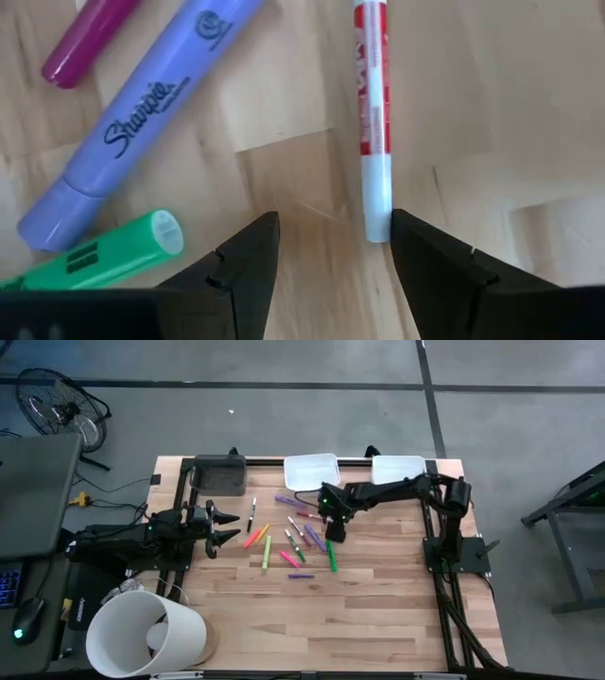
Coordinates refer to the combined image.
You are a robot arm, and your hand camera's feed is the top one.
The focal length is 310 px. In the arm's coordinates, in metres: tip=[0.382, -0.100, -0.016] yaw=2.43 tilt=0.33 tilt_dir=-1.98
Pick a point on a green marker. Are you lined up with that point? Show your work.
Green marker: pixel (94, 260)
Where the gripper would land: (337, 222)
Offset right in the image ≈ -0.074 m
Offset up in the image ≈ -0.009 m
Image right, in the arm's axes = (cos(yaw), sin(yaw)) = (cos(2.43), sin(2.43)) = (-0.757, 0.653)
Image up, in the arm's axes = (-sin(yaw), cos(yaw)) = (-0.653, -0.757)
Move = offset right × image right + offset up × image up = -0.074 × (-0.757, 0.653) + (-0.009) × (-0.653, -0.757) = (0.062, -0.042) m
New position = tip + move = (0.382, -0.100) + (0.062, -0.042) = (0.444, -0.142) m
Distance to move = √(0.062² + (-0.042)²) = 0.075 m
Lined up (within 0.02 m)? 0.075 ≥ 0.02, so no
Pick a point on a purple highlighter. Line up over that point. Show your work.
Purple highlighter: pixel (142, 119)
Where the gripper would land: (337, 222)
Offset right in the image ≈ -0.058 m
Offset up in the image ≈ 0.033 m
Image right, in the arm's axes = (cos(yaw), sin(yaw)) = (cos(2.43), sin(2.43)) = (-0.757, 0.653)
Image up, in the arm's axes = (-sin(yaw), cos(yaw)) = (-0.653, -0.757)
Move = offset right × image right + offset up × image up = -0.058 × (-0.757, 0.653) + 0.033 × (-0.653, -0.757) = (0.022, -0.063) m
New position = tip + move = (0.382, -0.100) + (0.022, -0.063) = (0.404, -0.163) m
Distance to move = √(0.022² + (-0.063)²) = 0.067 m
Lined up before the move (within 0.02 m)? 0.067 ≥ 0.02, so no
